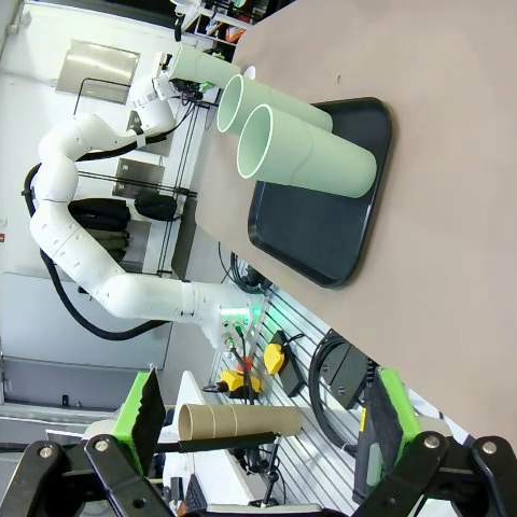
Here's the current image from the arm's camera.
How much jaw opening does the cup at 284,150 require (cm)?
Roughly 7.1 cm.
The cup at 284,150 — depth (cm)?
Maybe 39.8 cm.
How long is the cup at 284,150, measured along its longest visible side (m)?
About 0.170 m, I think.
